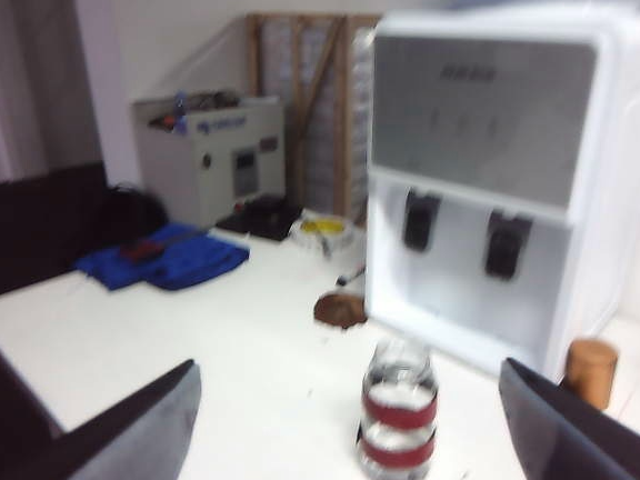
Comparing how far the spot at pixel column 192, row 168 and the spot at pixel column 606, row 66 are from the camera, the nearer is the spot at pixel column 606, row 66.
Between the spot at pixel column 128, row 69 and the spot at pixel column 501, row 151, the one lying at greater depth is the spot at pixel column 128, row 69.
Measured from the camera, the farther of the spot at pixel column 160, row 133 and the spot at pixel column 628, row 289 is the spot at pixel column 160, row 133.
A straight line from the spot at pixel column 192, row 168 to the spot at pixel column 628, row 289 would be 67.2 inches long.
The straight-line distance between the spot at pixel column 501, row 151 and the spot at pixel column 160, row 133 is 75.0 inches.
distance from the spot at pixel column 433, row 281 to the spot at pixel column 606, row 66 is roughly 12.8 inches
